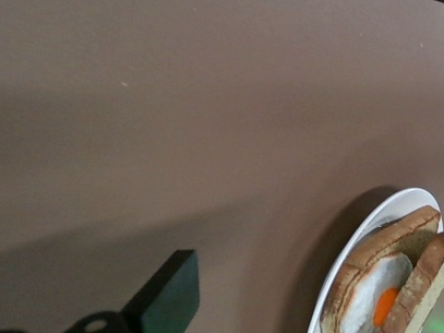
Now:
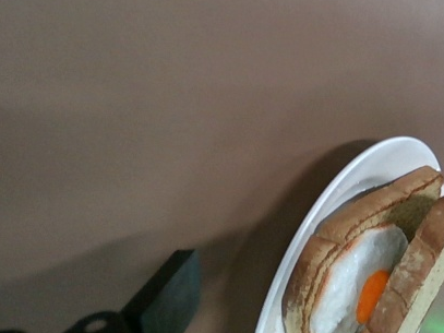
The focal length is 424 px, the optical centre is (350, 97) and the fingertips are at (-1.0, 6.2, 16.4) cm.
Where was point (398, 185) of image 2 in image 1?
[405, 222]
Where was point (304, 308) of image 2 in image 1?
[336, 315]
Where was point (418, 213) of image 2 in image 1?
[420, 243]
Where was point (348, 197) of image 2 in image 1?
[367, 231]
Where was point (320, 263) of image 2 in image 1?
[348, 284]
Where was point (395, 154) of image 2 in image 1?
[403, 200]
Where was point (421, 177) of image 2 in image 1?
[423, 215]
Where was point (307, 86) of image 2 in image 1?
[338, 157]
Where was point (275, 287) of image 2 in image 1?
[320, 303]
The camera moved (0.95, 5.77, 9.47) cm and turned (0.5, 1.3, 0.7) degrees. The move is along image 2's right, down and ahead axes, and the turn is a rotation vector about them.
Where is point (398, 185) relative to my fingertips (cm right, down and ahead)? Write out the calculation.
Match in image 1: (405, 222)
Lens distortion: small
Without the rotation = (405, 222) rotated by (-0.5, -1.3, -0.7) degrees = (397, 225)
Disparity in y = 225 − 185 = 40 px
Pixels from centre = 225 − 97 = 128 px
Depth = (focal length × move down − pixels from centre × move ahead) / disparity = (424 × 5.77 − 128 × 9.47) / 40 = (2446.48 − 1212.16) / 40 = 1234.32 / 40 = 30.9 cm
Right of the camera = (x − centre x) × depth / focal length = (398 − 350) × 30.9 / 424 = 3.5 cm
Down from the camera = (y − centre y) × depth / focal length = (185 − 97) × 30.9 / 424 = 6.4 cm
From the fingertips = (right, down, depth) − fingertips = (3.5, 6.4, 30.9) − (-1.0, 6.2, 16.4) = (4.5, 0.2, 14.5) cm
Between the fingers? no
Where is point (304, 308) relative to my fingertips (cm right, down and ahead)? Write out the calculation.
Match in image 1: (336, 315)
Lens distortion: small
Without the rotation = (336, 315) rotated by (-0.5, -1.3, -0.7) degrees = (329, 320)
Disparity in x = 329 − 304 = 25 px
Pixels from centre = 329 − 350 = -21 px
Depth = (focal length × move right − pixels from centre × move ahead) / disparity = (424 × 0.95 − (-21) × 9.47) / 25 = (402.8 − (-198.87)) / 25 = 601.67 / 25 = 24.1 cm
Right of the camera = (x − centre x) × depth / focal length = (304 − 350) × 24.1 / 424 = -2.6 cm
Down from the camera = (y − centre y) × depth / focal length = (308 − 97) × 24.1 / 424 = 12.0 cm
From the fingertips = (right, down, depth) − fingertips = (-2.6, 12.0, 24.1) − (-1.0, 6.2, 16.4) = (-1.6, 5.8, 7.7) cm
Between the fingers? no
